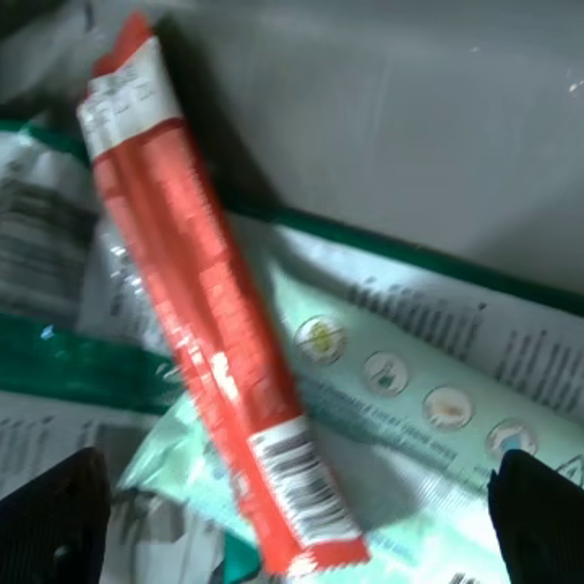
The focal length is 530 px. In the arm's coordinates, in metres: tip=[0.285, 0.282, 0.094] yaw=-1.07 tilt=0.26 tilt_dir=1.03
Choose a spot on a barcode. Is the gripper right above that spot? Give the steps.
Barcode: at (297, 476)
Where the gripper would land: (314, 381)
Error right in the picture ≈ -0.003 m
Error up in the picture ≈ -0.019 m
Picture right, in the arm's axes = (cos(yaw), sin(yaw)) = (cos(-1.07), sin(-1.07)) = (0.480, -0.877)
Picture up, in the arm's axes = (-sin(yaw), cos(yaw)) = (0.877, 0.480)
Move = error right × picture right + error up × picture up = -0.003 × (0.480, -0.877) + (-0.019) × (0.877, 0.480) = (-0.018, -0.006) m
New position = tip + move = (0.285, 0.282) + (-0.018, -0.006) = (0.267, 0.276) m
Distance to move = √((-0.018)² + (-0.006)²) = 0.019 m
Lined up (within 0.02 m)? 0.019 < 0.02, so yes
